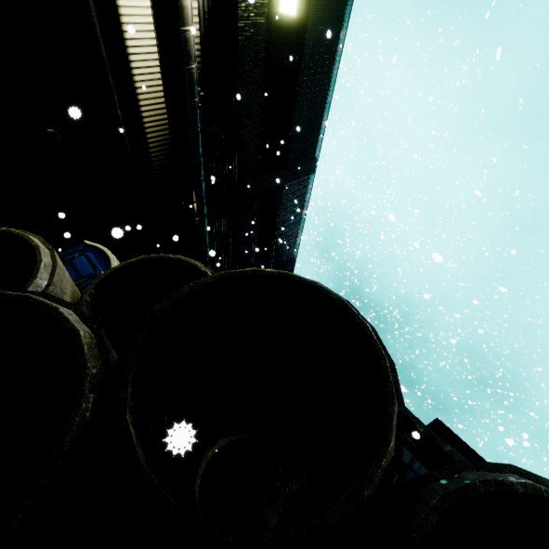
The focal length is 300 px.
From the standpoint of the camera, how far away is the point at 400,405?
2.12m

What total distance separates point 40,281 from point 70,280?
0.74 metres

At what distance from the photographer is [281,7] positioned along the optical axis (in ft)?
27.5

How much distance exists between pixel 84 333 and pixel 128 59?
914cm

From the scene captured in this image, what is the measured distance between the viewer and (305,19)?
433 inches

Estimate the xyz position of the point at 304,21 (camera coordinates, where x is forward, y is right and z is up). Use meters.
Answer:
(11.03, 1.13, 9.59)

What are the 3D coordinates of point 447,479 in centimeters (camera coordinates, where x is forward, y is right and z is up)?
(184, 105, -125)

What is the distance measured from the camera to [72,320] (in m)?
2.19

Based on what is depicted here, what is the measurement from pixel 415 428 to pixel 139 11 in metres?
13.9

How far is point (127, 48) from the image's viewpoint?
7966 millimetres

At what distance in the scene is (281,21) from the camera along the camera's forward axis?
10572 millimetres

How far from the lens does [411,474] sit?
826cm

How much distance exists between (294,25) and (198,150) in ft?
20.8

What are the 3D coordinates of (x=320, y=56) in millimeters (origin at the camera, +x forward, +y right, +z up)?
(12566, 2008, 9416)

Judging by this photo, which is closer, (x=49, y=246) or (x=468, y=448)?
(x=49, y=246)

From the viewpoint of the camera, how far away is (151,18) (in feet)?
25.9

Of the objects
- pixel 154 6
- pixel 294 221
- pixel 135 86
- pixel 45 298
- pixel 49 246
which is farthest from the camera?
pixel 294 221

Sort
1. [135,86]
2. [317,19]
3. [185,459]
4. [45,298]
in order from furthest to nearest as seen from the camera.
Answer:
[317,19] > [135,86] > [185,459] > [45,298]

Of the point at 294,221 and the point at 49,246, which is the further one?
the point at 294,221

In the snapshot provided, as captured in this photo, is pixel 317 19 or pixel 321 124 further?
pixel 321 124

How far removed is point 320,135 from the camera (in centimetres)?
1460

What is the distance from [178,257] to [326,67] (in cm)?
1292

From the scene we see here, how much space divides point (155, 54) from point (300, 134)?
785 centimetres
